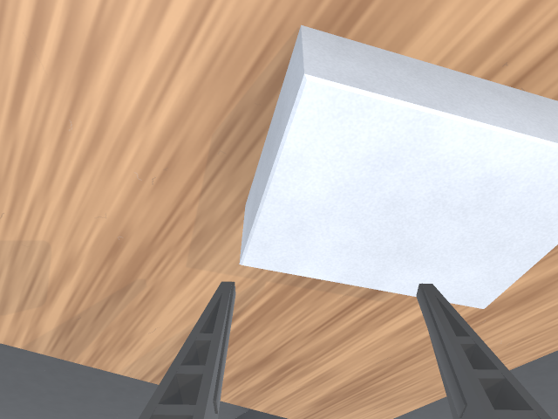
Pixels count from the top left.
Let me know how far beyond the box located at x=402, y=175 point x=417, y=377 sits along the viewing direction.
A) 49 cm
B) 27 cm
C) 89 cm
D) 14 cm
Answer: D
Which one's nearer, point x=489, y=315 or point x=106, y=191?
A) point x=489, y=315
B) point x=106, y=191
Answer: B
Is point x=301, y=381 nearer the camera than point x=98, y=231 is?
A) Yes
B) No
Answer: B
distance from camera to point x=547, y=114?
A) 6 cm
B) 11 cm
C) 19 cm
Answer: B
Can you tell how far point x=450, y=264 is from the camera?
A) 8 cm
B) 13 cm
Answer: B
